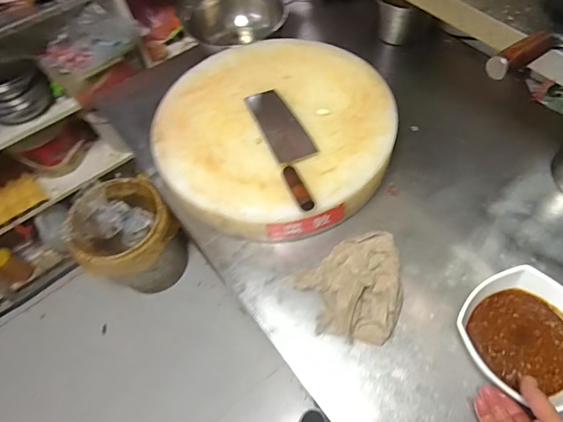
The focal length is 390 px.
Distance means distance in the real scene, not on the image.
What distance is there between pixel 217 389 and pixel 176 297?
383 millimetres

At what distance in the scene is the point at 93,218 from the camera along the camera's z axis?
54.87 inches

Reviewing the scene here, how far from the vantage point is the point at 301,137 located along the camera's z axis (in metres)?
0.728

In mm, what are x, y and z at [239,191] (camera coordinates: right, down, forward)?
(-71, -33, 684)

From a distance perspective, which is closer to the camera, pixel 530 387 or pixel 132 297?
pixel 530 387

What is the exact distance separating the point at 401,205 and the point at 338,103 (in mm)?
235

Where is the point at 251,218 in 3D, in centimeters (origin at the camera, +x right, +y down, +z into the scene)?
(-4.9, 1.2, 66.2)

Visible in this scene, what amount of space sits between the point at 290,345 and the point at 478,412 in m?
0.278

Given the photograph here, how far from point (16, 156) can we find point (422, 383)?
1.355 meters

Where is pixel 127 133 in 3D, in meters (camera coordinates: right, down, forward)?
(-0.343, -0.173, 0.905)

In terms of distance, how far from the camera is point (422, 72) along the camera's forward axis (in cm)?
98.7

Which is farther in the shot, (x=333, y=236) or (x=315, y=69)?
(x=315, y=69)

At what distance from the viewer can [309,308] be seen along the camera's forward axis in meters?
0.643

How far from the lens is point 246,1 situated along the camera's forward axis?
103.0 cm

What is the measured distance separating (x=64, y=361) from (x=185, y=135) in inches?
48.99

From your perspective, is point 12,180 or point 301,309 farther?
point 12,180

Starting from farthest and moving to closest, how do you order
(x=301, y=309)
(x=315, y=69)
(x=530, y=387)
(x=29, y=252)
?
(x=29, y=252) > (x=315, y=69) > (x=301, y=309) > (x=530, y=387)

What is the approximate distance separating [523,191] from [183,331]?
1255mm

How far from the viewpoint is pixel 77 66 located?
1.190 metres

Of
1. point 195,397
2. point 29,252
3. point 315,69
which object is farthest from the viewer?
point 29,252

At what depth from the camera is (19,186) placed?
1438 millimetres

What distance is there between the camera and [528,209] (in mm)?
695

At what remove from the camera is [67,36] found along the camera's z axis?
111.9 cm
